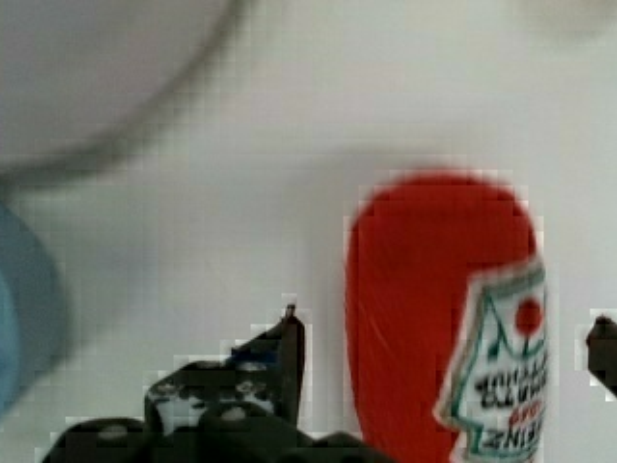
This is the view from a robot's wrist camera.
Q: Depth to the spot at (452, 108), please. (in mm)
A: Depth: 230 mm.
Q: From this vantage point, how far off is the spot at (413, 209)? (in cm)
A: About 19.4 cm from the camera.
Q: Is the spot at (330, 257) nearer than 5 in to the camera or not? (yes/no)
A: No
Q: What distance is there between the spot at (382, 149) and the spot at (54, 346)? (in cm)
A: That's roughly 14.8 cm.
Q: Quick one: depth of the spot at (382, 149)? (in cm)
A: Somewhere near 23.1 cm.
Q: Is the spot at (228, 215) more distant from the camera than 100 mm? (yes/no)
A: Yes
